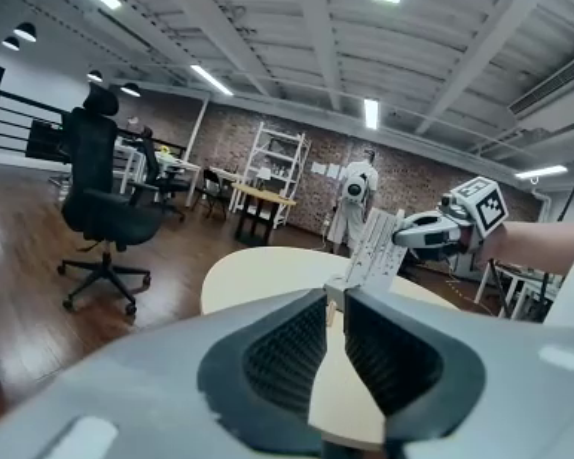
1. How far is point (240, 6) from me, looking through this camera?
6.4 ft
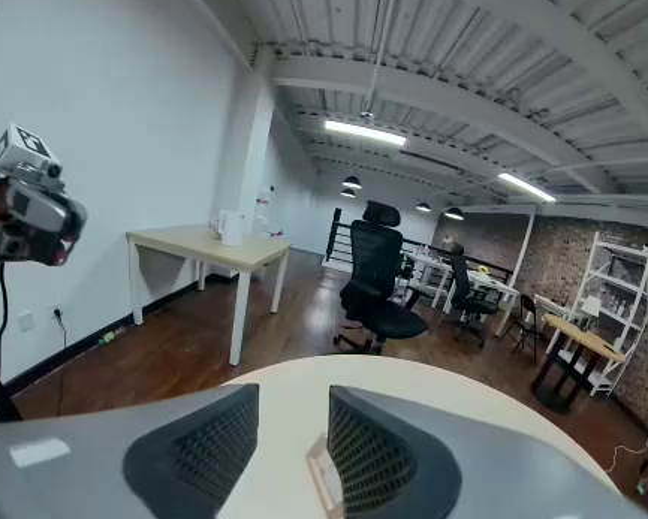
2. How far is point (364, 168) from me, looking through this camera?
19.1 ft
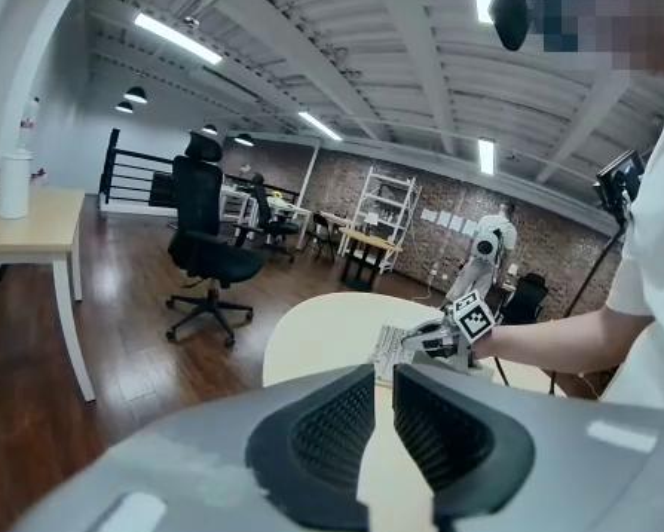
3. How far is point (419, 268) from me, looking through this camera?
14.1 ft
